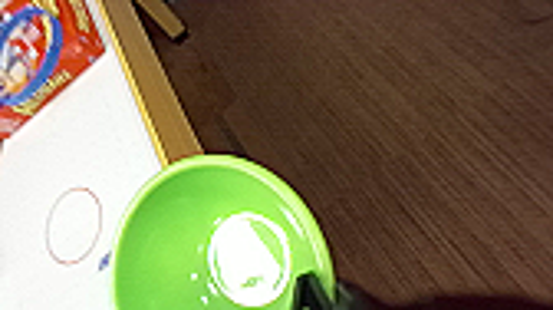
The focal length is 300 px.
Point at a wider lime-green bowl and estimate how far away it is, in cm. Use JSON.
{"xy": [199, 239], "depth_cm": 20.7}
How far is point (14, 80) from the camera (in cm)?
52.9
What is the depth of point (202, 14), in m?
1.521
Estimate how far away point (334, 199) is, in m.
1.094
